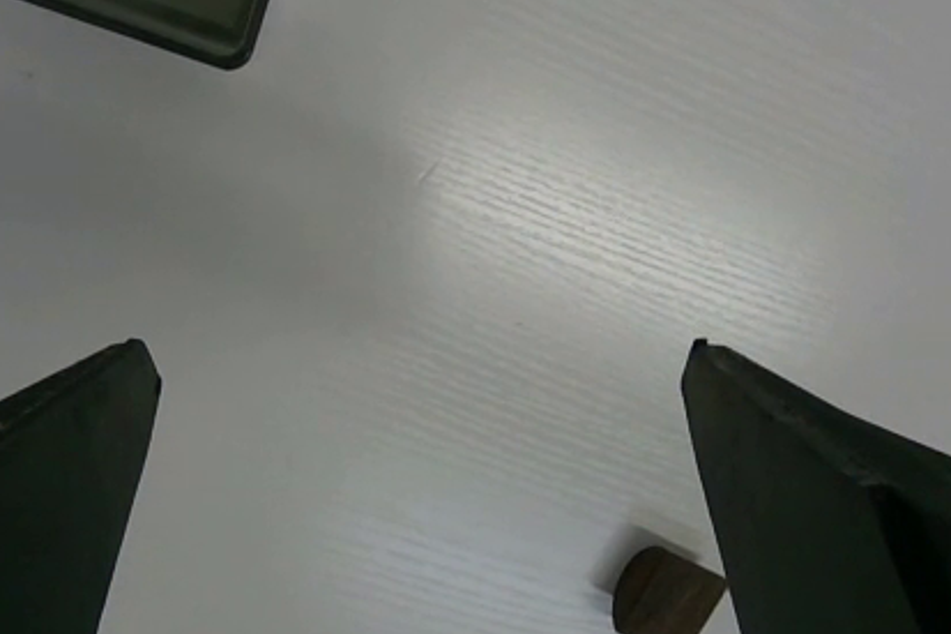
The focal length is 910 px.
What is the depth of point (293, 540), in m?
0.31
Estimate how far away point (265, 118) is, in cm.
28.3
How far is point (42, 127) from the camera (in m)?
0.27
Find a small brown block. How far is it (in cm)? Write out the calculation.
Position in the image: (668, 595)
Opposite edges: (619, 579), (706, 622)
Size in the image = sqrt((706 - 619)**2 + (622 - 579)**2) = 97 px
True size ~ 3.4 cm
Distance from the camera = focal length * true size / size in the image = 910 * 3.4 / 97 = 31.9 cm
